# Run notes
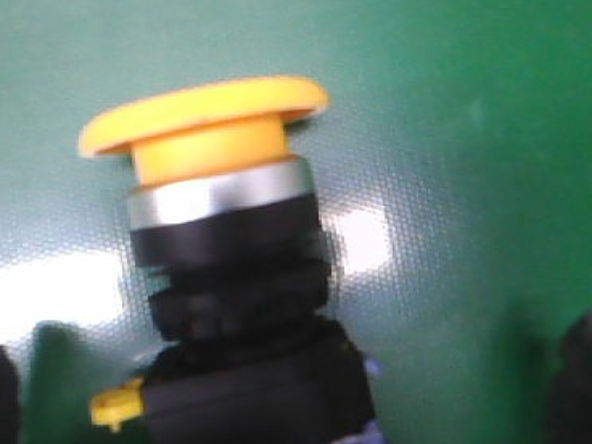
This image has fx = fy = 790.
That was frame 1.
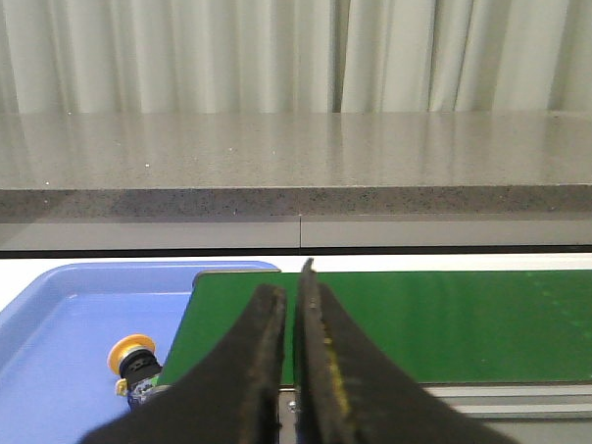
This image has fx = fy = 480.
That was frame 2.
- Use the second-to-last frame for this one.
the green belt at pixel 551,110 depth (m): 0.150
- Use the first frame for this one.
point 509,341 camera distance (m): 0.147
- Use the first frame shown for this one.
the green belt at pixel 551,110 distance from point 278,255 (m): 0.064
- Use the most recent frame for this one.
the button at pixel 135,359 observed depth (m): 0.389
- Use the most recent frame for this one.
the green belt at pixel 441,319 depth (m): 0.373
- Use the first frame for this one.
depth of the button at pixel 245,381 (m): 0.113
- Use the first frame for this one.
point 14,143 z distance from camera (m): 0.144
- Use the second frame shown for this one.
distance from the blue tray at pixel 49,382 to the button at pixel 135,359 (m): 0.084
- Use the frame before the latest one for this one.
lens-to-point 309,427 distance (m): 0.113
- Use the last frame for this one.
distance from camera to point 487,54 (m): 1.142
